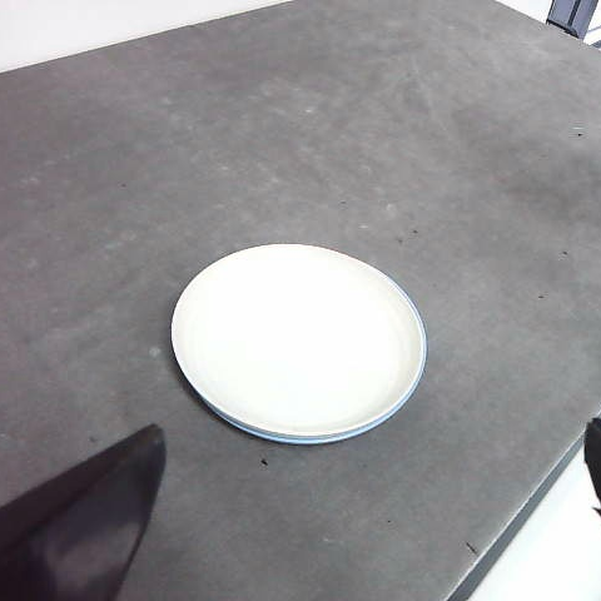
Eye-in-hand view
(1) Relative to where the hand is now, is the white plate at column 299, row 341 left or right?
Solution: left
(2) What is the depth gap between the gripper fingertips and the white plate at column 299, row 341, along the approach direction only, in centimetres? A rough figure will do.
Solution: 34 cm
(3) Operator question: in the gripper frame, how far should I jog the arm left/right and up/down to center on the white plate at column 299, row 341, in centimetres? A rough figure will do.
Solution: left 7 cm, then down 13 cm
